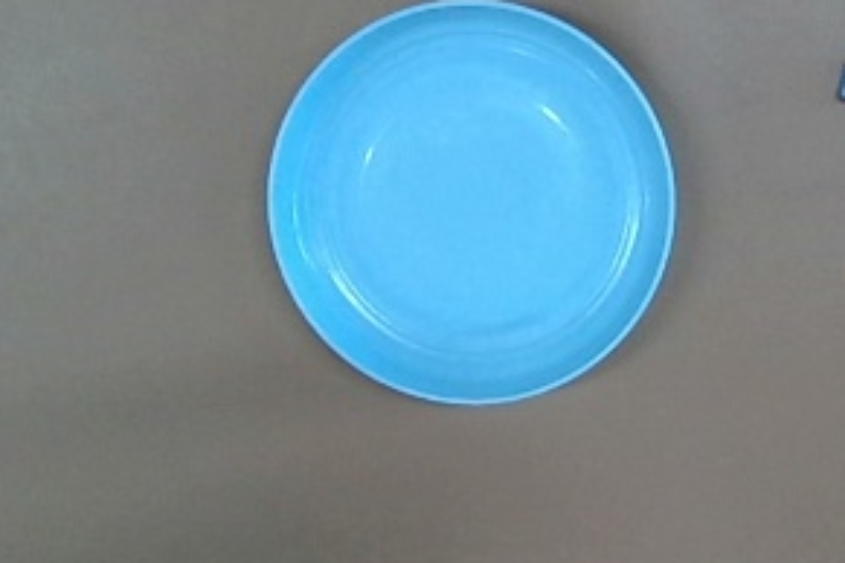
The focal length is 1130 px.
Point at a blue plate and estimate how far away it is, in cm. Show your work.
Location: (468, 201)
Endpoints: (268, 203), (675, 203)
Span in pixels = 675 - 268 = 407 px
True span ≈ 19.8 cm
Distance = focal length · true span / span in pixels = 1130 · 19.8 / 407 = 55.0 cm
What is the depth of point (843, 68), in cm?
56.1
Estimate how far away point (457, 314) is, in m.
0.57
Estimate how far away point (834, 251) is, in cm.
57.3
